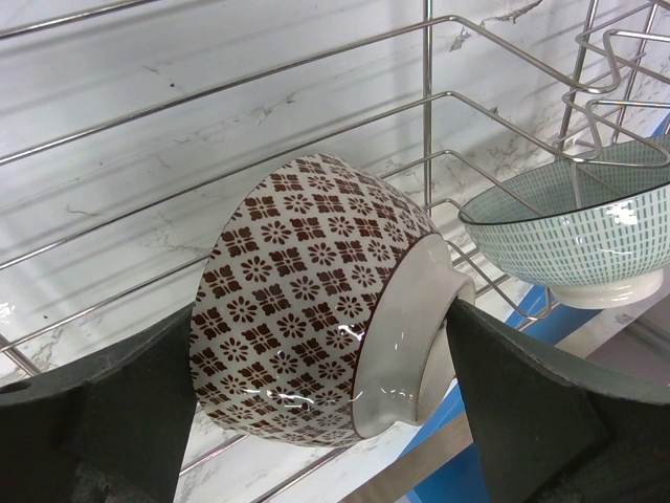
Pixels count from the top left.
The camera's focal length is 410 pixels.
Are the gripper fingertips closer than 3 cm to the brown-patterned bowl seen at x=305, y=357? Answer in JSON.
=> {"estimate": false}
